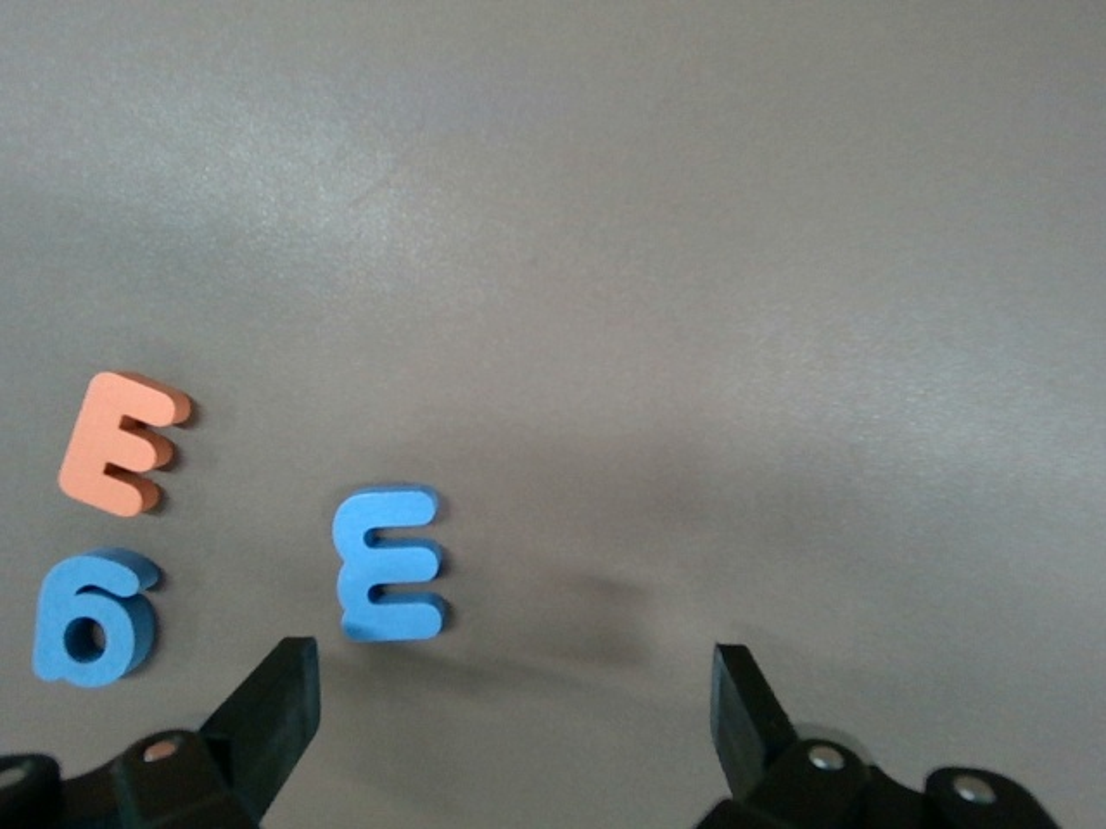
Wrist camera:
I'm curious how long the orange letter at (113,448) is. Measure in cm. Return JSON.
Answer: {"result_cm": 3.3}
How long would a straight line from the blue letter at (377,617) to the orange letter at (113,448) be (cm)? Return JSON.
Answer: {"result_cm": 7.3}
